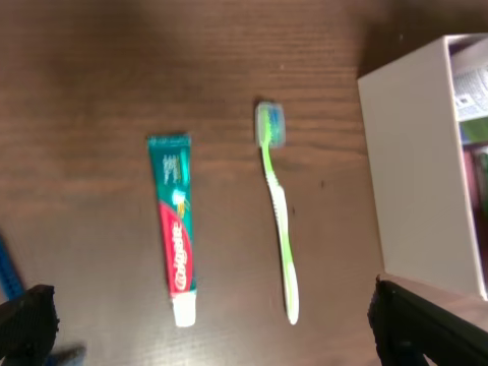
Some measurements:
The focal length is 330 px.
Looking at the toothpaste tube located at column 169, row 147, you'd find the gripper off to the right in this shot.
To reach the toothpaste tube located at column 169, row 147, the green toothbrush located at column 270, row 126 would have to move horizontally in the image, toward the left.
